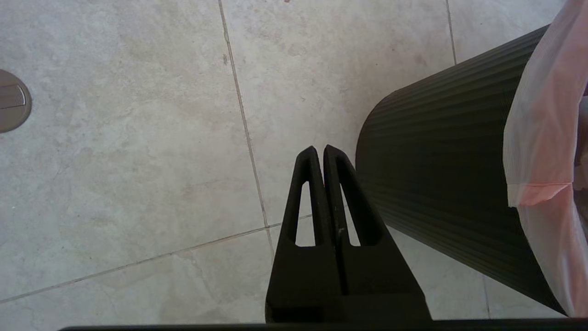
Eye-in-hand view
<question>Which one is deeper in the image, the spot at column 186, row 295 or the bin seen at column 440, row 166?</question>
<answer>The spot at column 186, row 295.</answer>
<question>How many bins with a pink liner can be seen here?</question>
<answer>Just one</answer>
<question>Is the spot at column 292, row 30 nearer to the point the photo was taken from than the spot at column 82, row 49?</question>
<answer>No.</answer>
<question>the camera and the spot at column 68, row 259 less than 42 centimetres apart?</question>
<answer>Yes.</answer>
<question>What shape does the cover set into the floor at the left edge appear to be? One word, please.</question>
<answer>Round</answer>
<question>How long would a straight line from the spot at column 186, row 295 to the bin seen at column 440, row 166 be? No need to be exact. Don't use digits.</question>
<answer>Twenty-nine centimetres.</answer>
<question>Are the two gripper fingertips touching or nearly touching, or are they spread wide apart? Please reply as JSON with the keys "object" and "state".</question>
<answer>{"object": "gripper fingers", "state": "touching or nearly touching"}</answer>
